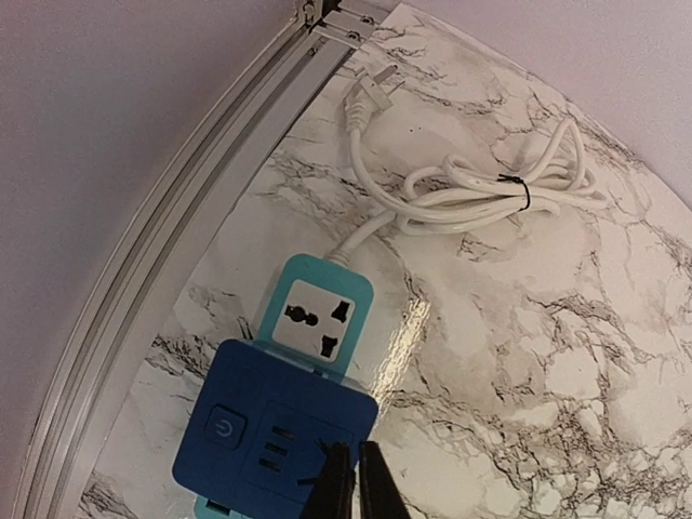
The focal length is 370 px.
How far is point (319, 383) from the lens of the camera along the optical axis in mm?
117

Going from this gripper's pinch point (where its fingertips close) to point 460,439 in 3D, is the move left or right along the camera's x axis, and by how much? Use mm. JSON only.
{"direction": "right", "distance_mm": 67}

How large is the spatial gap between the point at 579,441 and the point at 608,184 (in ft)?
0.73

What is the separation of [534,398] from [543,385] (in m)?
0.01

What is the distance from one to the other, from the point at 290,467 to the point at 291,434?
0.48 inches

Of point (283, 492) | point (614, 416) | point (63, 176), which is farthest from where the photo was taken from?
point (614, 416)

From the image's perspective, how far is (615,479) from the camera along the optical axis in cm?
21.3

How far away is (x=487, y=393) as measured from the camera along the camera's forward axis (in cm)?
21.6

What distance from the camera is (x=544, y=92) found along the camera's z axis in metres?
0.28

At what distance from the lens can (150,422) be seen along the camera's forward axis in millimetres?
184

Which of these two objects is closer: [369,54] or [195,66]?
[195,66]

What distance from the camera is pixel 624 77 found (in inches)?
9.21

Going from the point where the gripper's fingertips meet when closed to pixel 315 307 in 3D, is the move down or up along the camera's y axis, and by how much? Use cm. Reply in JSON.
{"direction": "up", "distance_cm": 3.2}

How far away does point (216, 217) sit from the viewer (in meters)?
0.23

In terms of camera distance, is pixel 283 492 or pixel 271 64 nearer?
pixel 283 492

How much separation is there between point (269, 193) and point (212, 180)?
51 millimetres

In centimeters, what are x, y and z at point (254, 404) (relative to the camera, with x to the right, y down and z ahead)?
(-3.3, 4.6, 11.4)

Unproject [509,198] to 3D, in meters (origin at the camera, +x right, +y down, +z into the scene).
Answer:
(0.096, -0.042, 0.207)

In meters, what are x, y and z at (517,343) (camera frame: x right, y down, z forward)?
(0.111, 0.052, 0.227)

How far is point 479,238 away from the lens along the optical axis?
0.24 m

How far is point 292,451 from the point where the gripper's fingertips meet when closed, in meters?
0.03

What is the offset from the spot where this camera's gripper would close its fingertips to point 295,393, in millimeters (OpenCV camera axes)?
(-20, -11, 23)

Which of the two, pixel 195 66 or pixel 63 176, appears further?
pixel 195 66

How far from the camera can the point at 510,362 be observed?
22.3cm

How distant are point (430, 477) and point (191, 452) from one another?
155 mm

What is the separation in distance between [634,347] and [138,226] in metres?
0.41

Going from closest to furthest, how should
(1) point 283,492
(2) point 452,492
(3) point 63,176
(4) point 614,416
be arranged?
(1) point 283,492 → (3) point 63,176 → (2) point 452,492 → (4) point 614,416
